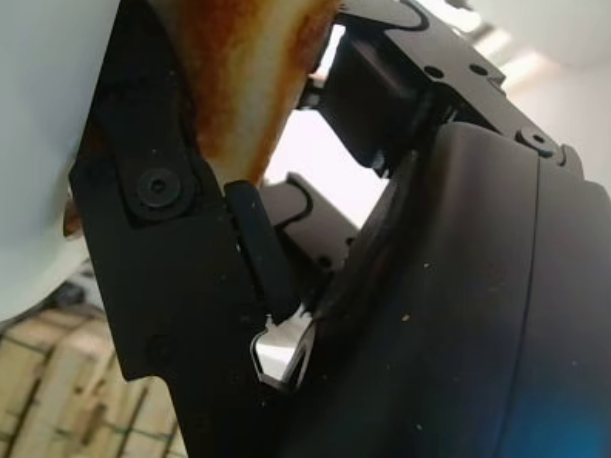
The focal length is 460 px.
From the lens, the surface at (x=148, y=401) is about 2974 mm away.
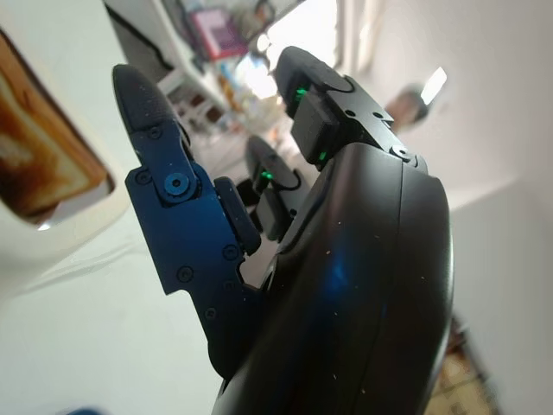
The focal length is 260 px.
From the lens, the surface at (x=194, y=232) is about 72 mm away.
